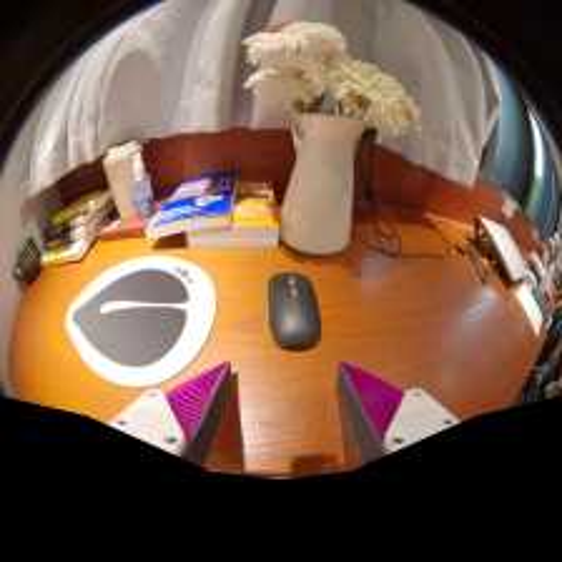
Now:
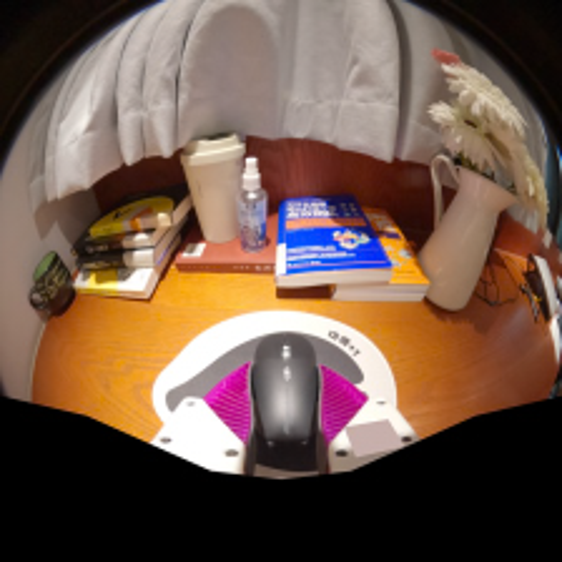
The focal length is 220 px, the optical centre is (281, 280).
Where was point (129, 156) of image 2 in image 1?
[71, 164]
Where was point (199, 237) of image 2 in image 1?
[117, 216]
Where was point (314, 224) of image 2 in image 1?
[189, 194]
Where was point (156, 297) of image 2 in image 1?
[85, 259]
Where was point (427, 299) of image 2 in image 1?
[285, 245]
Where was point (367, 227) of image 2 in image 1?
[229, 190]
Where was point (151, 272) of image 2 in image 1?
[83, 241]
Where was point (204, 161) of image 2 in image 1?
[112, 161]
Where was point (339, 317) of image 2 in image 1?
[191, 258]
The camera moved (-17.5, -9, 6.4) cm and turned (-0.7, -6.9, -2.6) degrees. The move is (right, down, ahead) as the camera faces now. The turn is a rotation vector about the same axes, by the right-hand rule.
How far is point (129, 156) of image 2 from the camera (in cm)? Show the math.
Match in image 1: (71, 164)
Lens distortion: too large to triangulate
Depth ≈ 17.3 cm
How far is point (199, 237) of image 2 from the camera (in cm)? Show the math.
Match in image 1: (117, 216)
Lens distortion: too large to triangulate
Depth ≈ 35.4 cm
